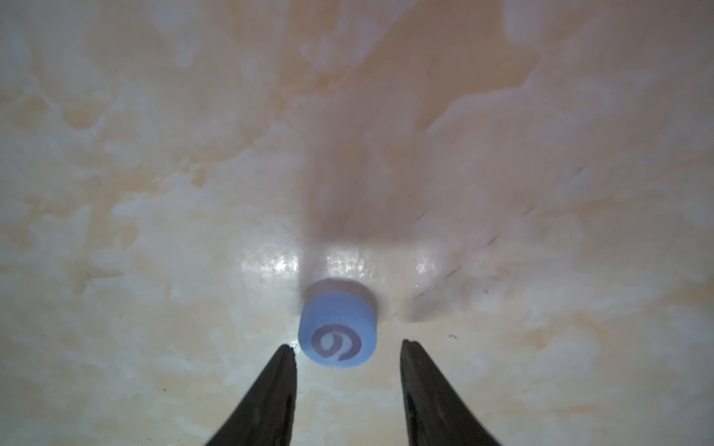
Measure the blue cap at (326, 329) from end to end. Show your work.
Actual size ≈ 2.9 cm
Edge pixels: (299, 329), (376, 329)
Size in the image = 376 - 299 = 77 px
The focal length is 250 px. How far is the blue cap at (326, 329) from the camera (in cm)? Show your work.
Depth = focal length * actual size / size in the image = 250 * 2.9 / 77 = 9.4 cm
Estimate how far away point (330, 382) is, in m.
0.123
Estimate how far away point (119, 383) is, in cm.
13.3
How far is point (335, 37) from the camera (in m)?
0.063
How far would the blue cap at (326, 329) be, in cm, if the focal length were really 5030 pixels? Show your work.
Depth = focal length * actual size / size in the image = 5030 * 2.9 / 77 = 189.4 cm
